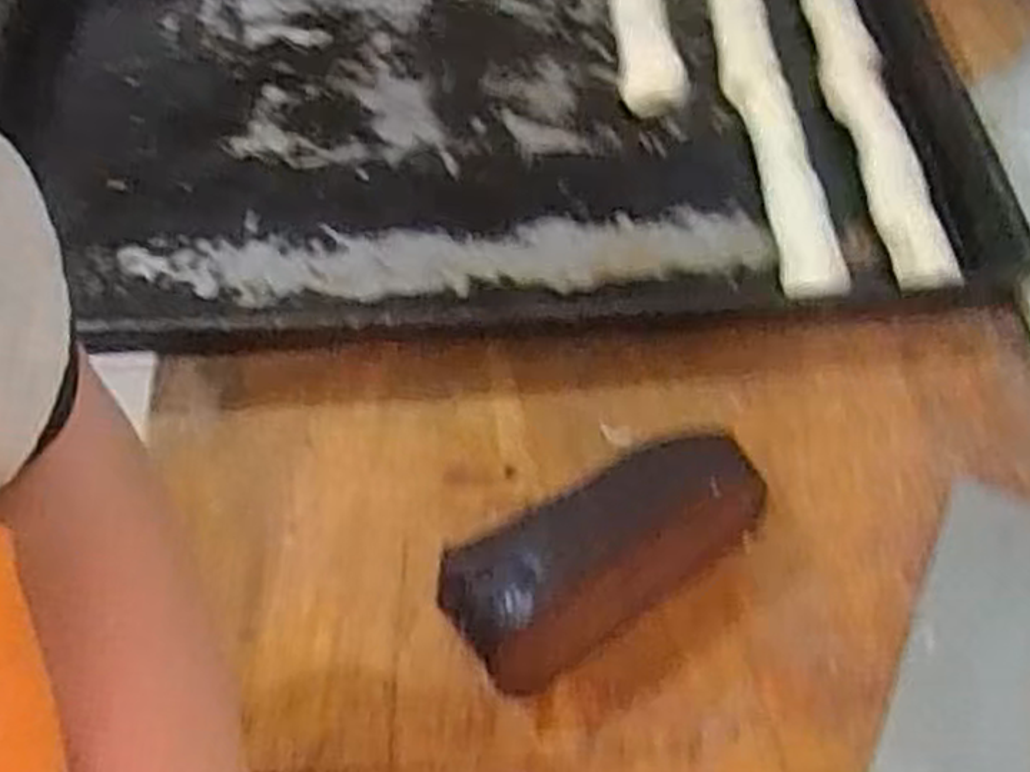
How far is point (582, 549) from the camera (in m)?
0.483
